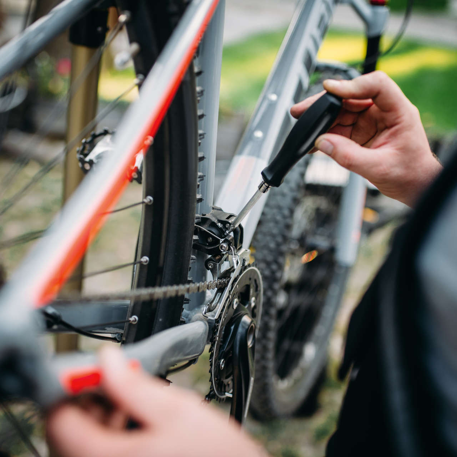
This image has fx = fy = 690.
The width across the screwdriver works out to three centimetres.
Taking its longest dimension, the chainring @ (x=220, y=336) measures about seventeen centimetres.
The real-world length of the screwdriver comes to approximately twenty centimetres.
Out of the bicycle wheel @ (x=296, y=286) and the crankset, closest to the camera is the crankset.
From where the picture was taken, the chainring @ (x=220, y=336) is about eighty centimetres away.
